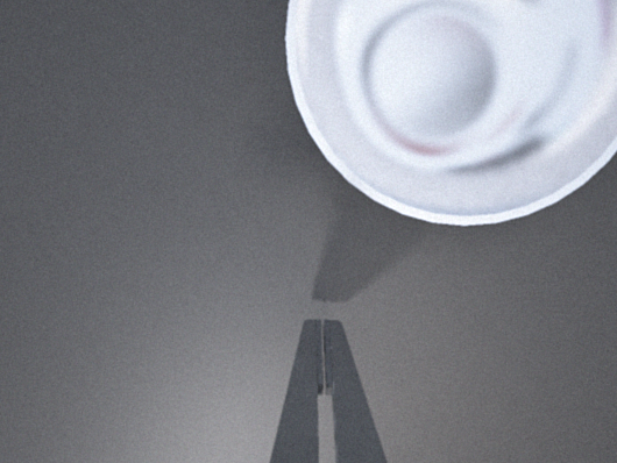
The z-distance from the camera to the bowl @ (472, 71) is 6.0 inches.
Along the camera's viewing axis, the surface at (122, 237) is 6.4 inches out.
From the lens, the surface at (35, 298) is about 6.5 inches away.
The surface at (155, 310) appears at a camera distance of 6.5 inches.
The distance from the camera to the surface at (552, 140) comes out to 5.5 inches.
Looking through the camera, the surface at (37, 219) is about 6.4 inches away.
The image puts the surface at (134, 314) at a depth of 6.5 inches.
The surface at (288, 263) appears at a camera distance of 6.4 inches.
